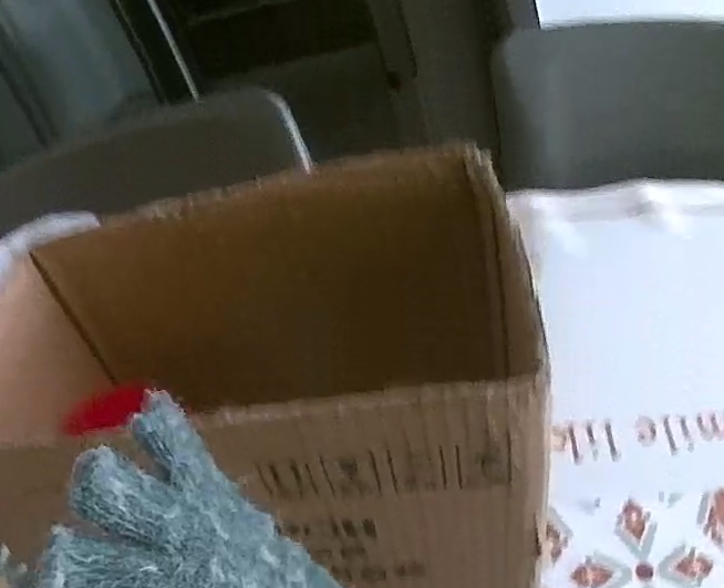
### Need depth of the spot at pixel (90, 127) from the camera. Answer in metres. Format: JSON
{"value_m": 1.49}

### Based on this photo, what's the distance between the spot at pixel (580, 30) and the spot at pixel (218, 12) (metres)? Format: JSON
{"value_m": 2.77}

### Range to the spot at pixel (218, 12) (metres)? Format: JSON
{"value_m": 2.99}

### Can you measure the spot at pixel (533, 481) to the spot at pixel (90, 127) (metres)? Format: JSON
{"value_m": 1.51}

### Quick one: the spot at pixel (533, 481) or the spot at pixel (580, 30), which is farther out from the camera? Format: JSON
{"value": "spot at pixel (580, 30)"}

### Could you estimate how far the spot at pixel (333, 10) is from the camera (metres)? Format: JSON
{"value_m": 3.00}

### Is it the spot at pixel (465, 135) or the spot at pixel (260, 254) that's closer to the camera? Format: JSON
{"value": "spot at pixel (260, 254)"}

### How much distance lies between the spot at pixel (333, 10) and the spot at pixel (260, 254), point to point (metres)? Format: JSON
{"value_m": 2.97}

